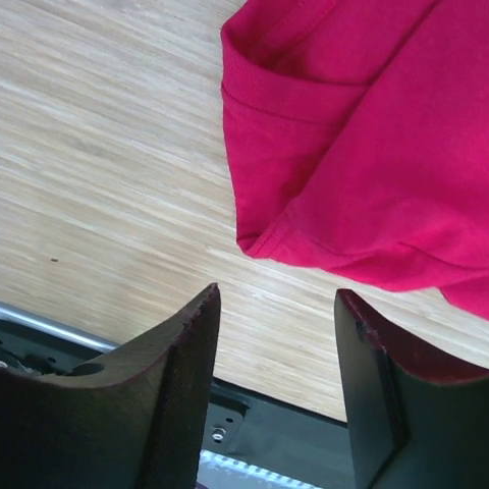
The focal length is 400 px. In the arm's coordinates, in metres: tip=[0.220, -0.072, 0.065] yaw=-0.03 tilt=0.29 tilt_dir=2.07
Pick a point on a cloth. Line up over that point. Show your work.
Cloth: pixel (418, 143)
Where the gripper would land: (292, 241)
Gap right in the image: about 0.048 m
Gap up in the image: about 0.043 m
Image right, in the arm's axes = (cos(yaw), sin(yaw)) = (cos(-0.03), sin(-0.03)) = (1.000, -0.030)
Image up, in the arm's axes = (-sin(yaw), cos(yaw)) = (0.030, 1.000)
Move = gap right * image right + gap up * image up = 0.048 * (1.000, -0.030) + 0.043 * (0.030, 1.000) = (0.049, 0.042) m
Goal = tip + move = (0.220, -0.072) + (0.049, 0.042) = (0.269, -0.030) m
Length of the move = sqrt(0.049^2 + 0.042^2) = 0.065 m
Lined up before the move (within 0.02 m)? 0.065 >= 0.02, so no
